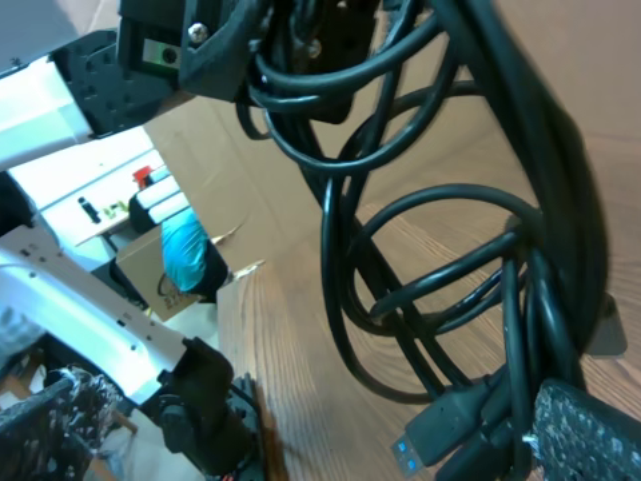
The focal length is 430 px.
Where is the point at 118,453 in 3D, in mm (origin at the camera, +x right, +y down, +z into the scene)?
(-997, 1049, 2138)

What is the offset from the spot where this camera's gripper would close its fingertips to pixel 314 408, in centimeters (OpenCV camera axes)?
(-0.8, 17.3, 44.2)

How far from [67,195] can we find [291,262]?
3.345 metres

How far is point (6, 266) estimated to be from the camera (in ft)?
1.214

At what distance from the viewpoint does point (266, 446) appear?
51.7 cm

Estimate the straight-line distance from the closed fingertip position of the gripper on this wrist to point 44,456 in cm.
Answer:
5.2

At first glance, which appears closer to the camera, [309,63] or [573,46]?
[309,63]

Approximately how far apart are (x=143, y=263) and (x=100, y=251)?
0.660 meters

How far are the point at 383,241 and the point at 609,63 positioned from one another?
475 millimetres

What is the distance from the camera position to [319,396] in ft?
1.808

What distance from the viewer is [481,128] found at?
1.030m

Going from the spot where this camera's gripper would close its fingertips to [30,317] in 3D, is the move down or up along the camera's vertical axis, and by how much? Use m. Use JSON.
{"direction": "down", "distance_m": 0.035}

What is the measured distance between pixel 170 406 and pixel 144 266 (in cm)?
301.7

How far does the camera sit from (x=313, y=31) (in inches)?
4.43

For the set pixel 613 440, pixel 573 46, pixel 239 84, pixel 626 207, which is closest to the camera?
pixel 613 440

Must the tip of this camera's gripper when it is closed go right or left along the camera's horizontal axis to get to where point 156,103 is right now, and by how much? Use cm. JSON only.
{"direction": "left", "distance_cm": 9.8}

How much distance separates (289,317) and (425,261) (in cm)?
24.9

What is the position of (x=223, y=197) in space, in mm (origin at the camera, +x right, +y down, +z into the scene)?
(-214, -96, 963)

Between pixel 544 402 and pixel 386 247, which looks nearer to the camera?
pixel 544 402

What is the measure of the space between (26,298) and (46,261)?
0.117 feet

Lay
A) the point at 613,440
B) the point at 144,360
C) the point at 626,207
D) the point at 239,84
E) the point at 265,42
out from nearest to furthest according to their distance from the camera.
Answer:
the point at 613,440, the point at 265,42, the point at 239,84, the point at 144,360, the point at 626,207

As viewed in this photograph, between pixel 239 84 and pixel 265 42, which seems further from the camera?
pixel 239 84

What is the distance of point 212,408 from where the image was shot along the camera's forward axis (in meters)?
0.427

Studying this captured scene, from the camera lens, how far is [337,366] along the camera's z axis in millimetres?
582

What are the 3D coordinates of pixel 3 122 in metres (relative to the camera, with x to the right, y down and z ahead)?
(-0.217, -0.081, 0.297)

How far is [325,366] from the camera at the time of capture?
0.594m

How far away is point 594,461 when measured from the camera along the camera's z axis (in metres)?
0.075
